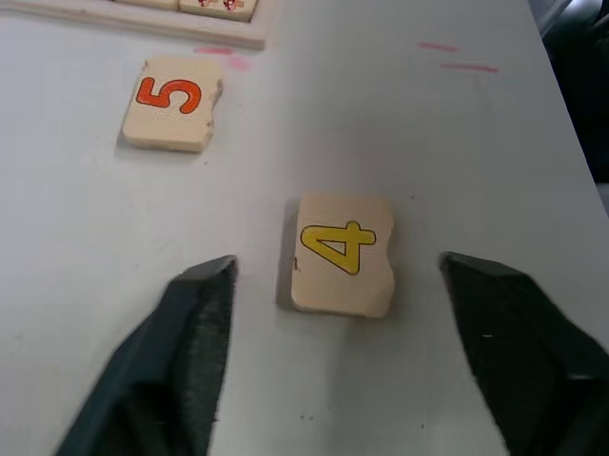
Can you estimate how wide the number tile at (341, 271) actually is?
approximately 2.6 centimetres
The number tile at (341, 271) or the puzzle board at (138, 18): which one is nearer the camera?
the number tile
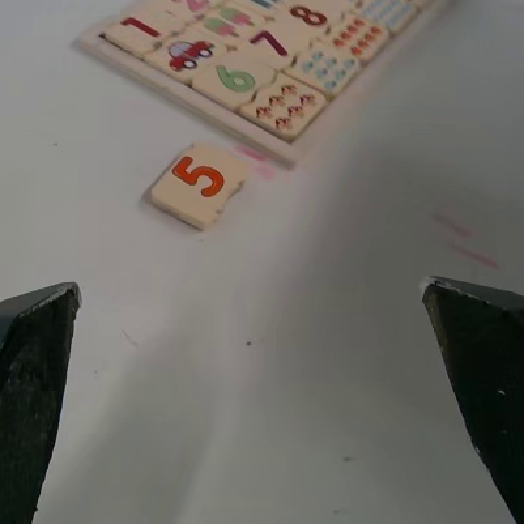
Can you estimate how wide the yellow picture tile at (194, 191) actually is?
approximately 2.7 centimetres
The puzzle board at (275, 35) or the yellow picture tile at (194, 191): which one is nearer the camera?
the yellow picture tile
